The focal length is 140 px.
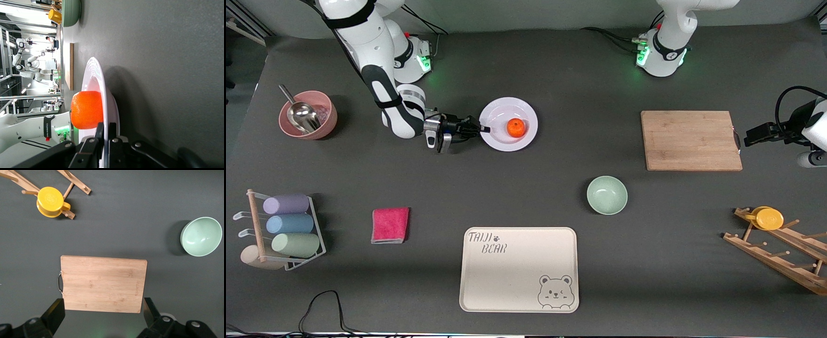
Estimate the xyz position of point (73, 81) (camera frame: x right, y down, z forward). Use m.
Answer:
(-0.196, -0.016, 0.669)

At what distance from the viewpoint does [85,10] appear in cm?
39.6

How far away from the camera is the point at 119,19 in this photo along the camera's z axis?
0.20 metres

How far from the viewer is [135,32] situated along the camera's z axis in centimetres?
16.4

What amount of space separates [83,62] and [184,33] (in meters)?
0.37

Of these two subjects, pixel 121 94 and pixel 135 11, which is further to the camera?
pixel 121 94

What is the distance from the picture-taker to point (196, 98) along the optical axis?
96mm

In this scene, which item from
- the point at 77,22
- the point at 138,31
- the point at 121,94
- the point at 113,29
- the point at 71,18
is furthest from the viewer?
the point at 77,22

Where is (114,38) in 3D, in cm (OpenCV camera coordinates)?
(0.3, -7.3, 21.8)

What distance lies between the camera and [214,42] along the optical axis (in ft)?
0.28

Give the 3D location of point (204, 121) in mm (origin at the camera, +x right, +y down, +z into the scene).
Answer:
(62, 25, 91)

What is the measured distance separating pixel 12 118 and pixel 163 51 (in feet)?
2.80

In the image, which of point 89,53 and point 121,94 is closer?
point 121,94

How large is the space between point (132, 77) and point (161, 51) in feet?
0.18

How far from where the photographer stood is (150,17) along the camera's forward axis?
0.14m

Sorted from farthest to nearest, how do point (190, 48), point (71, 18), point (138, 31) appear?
point (71, 18) → point (138, 31) → point (190, 48)

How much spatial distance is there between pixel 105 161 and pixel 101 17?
25.3 cm

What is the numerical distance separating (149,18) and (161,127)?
0.360ft

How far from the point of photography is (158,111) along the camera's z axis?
0.429 feet

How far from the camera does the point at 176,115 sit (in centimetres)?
11.2

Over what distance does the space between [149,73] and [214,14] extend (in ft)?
0.23

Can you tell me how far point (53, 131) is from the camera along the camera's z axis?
706 millimetres
